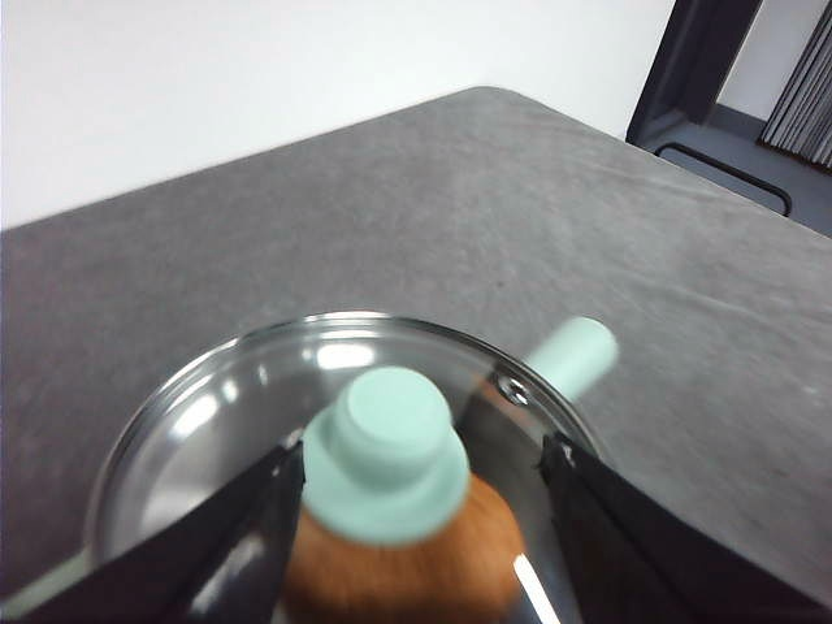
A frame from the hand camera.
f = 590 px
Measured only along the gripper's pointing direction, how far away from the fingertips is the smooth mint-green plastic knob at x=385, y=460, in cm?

2.2 cm.

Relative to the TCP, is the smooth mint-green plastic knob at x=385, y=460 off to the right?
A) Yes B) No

B

